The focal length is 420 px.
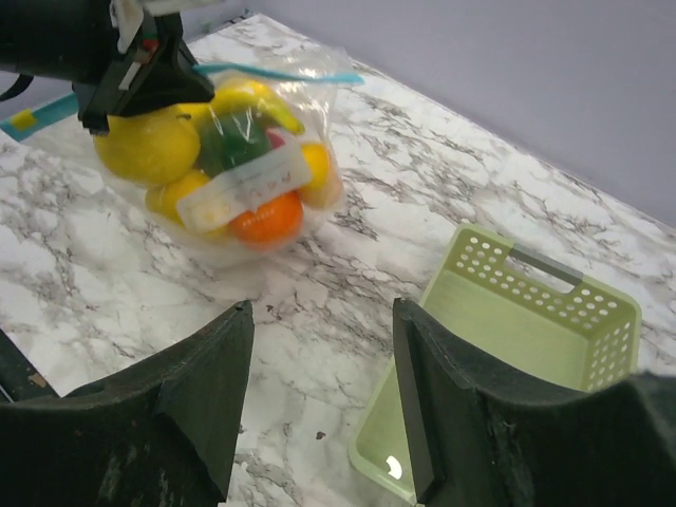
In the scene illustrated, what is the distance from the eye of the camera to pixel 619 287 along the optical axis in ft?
1.806

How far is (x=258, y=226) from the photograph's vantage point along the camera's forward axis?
14.92 inches

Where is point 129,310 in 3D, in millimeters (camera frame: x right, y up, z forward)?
(-240, -61, 466)

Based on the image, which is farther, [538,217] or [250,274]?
[538,217]

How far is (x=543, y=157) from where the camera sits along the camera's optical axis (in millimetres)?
693

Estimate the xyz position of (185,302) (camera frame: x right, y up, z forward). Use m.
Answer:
(-0.180, -0.053, 0.478)

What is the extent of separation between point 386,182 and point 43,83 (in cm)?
58.5

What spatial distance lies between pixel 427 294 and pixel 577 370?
8.42 inches

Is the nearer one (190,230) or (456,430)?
(456,430)

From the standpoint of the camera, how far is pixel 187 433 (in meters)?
0.084

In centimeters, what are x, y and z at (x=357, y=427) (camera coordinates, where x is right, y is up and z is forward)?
(1.4, -14.4, 34.7)

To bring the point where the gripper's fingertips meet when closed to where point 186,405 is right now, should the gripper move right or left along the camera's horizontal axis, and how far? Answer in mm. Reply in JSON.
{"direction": "left", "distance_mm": 26}

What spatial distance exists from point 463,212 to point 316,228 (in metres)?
0.217

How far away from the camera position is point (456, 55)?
689mm

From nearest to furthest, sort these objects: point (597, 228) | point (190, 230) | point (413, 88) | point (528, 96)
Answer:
point (190, 230) → point (597, 228) → point (528, 96) → point (413, 88)

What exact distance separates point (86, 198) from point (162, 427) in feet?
1.905

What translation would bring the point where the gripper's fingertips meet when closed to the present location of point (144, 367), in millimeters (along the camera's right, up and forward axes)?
(-36, -4, -62)

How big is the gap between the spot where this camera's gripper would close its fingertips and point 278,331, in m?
0.333

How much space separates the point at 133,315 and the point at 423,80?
622mm

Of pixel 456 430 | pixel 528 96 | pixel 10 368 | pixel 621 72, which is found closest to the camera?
pixel 456 430

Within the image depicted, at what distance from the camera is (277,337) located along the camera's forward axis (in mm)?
464

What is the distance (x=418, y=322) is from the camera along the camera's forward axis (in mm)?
115

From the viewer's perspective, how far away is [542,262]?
1.497 feet

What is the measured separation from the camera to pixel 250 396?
0.425m

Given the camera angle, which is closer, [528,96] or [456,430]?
[456,430]

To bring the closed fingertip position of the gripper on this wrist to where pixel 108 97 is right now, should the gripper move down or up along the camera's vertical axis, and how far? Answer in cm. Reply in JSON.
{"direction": "up", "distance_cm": 11.2}

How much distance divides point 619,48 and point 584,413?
67.5 cm
